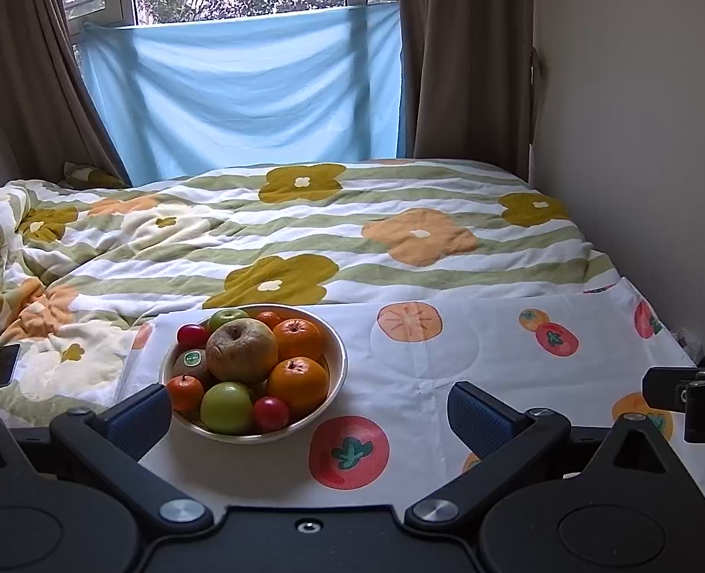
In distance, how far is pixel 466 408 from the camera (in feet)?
0.43

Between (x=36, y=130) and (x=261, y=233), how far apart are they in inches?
47.44

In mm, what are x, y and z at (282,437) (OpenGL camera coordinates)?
(-62, -137, -371)

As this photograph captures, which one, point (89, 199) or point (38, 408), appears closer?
point (38, 408)

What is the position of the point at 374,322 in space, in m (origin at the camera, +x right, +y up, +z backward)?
(0.029, -0.046, -0.546)

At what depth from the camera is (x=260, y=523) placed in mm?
59

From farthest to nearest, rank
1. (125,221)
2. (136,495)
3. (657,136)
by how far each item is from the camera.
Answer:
(125,221)
(657,136)
(136,495)

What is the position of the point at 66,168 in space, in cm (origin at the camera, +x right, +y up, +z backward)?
(-122.3, 52.3, -151.0)

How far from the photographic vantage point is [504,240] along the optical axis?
1.07 meters

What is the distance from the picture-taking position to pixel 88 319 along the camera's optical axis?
837mm

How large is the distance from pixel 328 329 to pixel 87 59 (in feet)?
5.49

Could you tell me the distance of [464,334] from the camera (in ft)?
1.72

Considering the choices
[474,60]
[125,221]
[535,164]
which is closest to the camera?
[125,221]

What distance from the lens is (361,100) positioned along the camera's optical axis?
1.65 meters

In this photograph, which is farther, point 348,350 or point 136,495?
point 348,350

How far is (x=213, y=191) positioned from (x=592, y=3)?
1.39 meters

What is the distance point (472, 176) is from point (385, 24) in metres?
0.71

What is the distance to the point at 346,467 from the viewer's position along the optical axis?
1.225ft

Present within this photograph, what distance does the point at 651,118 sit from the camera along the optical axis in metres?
0.88

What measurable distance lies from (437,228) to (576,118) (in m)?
0.69

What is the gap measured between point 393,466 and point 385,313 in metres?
0.23

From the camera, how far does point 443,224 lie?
113.7cm

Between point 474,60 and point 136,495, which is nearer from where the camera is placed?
point 136,495
